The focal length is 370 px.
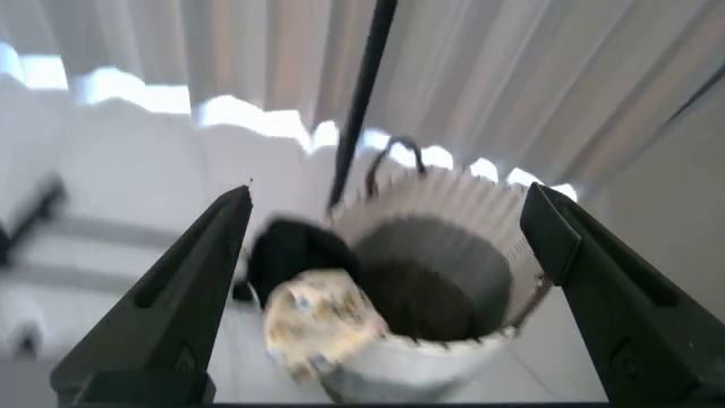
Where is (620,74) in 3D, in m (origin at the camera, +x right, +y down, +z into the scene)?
(0.767, -0.373, 1.050)

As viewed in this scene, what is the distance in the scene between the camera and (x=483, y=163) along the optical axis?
4.280 feet

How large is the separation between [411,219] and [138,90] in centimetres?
100.5

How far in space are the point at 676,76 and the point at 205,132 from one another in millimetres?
1465

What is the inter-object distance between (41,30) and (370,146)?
104.0cm

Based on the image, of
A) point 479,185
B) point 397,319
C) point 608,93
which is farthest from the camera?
point 608,93

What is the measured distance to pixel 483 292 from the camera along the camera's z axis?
83.4cm

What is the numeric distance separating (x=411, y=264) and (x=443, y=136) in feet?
1.77

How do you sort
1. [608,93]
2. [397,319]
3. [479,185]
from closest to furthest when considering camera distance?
[479,185] < [397,319] < [608,93]

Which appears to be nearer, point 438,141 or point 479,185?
point 479,185

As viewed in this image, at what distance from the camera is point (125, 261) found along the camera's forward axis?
2.942ft

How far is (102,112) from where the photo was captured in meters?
1.20

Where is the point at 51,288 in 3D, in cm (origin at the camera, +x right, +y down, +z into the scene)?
(-68.9, 19.5, 81.1)

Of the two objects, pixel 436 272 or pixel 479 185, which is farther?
pixel 436 272

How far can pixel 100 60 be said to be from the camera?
1130 mm

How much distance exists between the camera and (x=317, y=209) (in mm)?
1162

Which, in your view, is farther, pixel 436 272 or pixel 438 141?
pixel 438 141

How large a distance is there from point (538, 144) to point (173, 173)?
1.19 m

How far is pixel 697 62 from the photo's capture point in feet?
3.29

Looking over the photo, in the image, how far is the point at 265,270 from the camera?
1.472 ft

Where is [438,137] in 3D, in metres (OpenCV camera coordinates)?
(0.279, -0.222, 1.257)

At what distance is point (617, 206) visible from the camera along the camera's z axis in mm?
1215

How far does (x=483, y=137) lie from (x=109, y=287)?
45.42 inches
